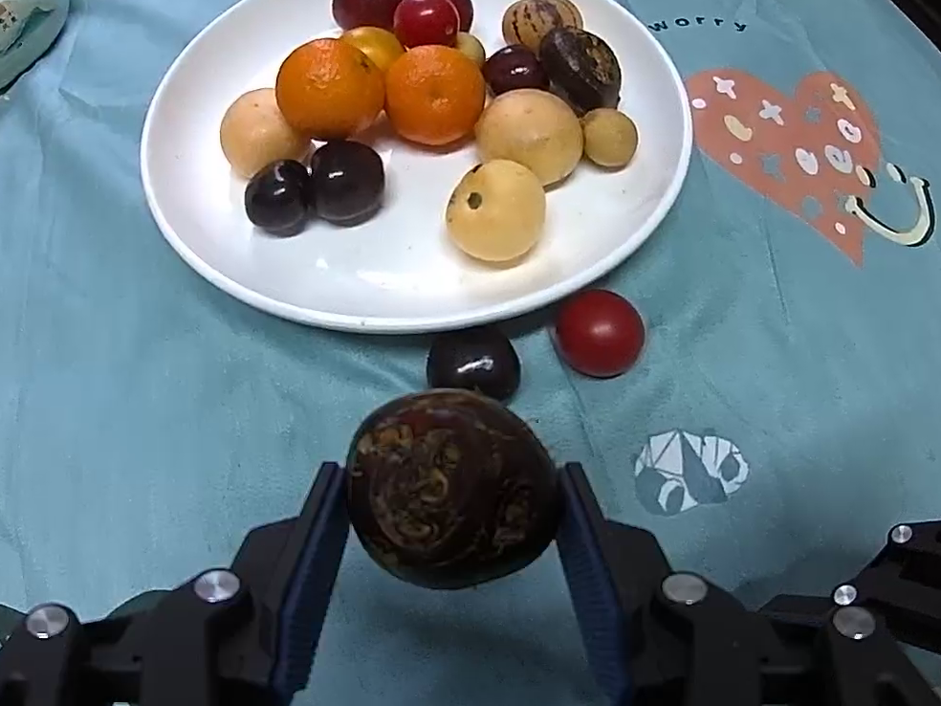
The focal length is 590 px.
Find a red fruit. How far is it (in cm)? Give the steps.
Location: (600, 334)
Endpoints: (557, 319), (642, 348)
Size in pixels = √((642 - 557)² + (348 - 319)²) = 90 px
True size ≈ 3.3 cm
Distance from the camera = focal length × true size / size in pixels = 590 × 3.3 / 90 = 21.6 cm
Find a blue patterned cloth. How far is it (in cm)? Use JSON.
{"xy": [84, 425], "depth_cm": 20.5}
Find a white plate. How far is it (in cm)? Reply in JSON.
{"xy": [392, 274], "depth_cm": 23.0}
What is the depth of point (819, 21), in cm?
32.4
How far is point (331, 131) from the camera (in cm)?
22.8
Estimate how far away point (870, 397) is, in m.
0.212
